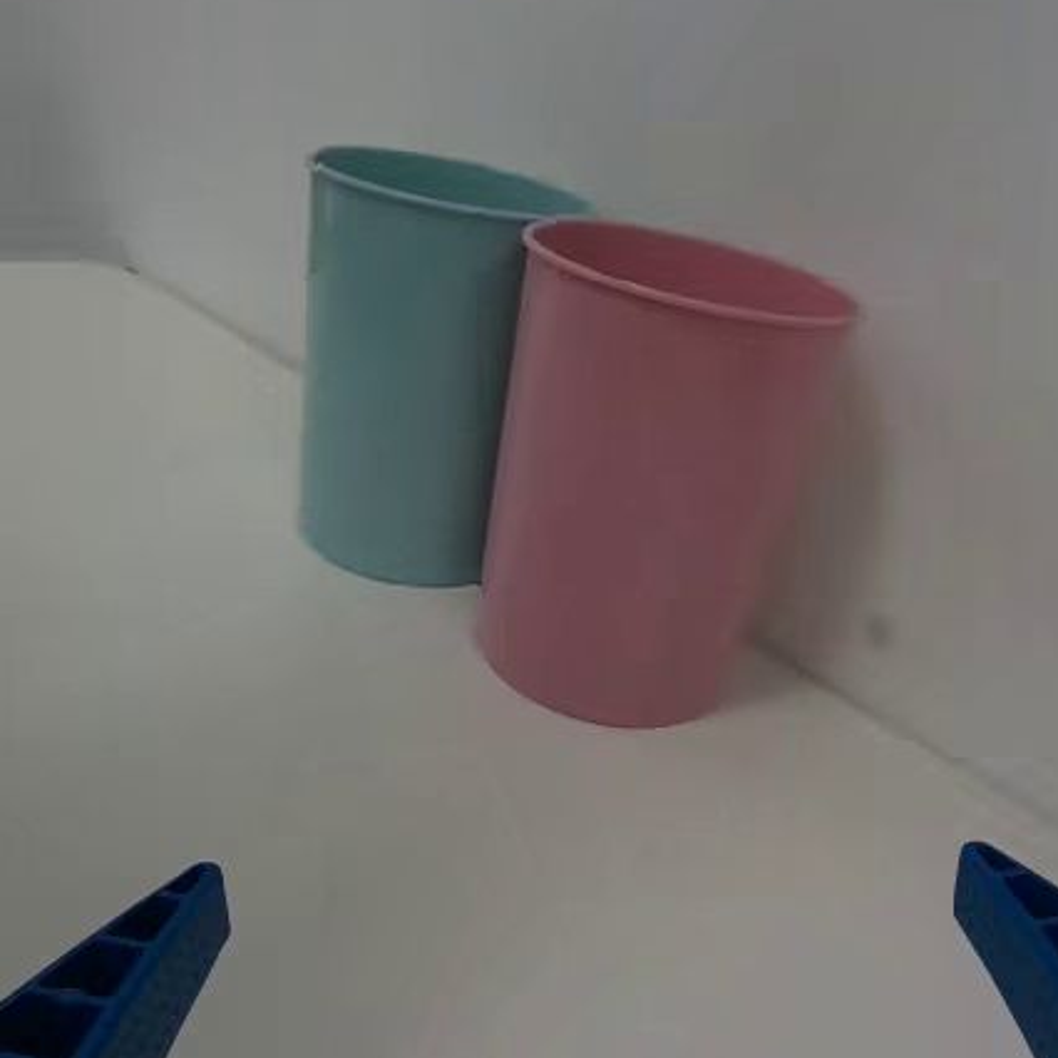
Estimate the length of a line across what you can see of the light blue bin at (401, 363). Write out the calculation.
Physical size: about 26.3 cm
Edges: (337, 564), (457, 162)
Apparent size = sqrt((457 - 337)^2 + (564 - 162)^2) = 420 px
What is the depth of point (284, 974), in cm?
34.6
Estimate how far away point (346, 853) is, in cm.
40.0
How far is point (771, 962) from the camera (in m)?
0.394
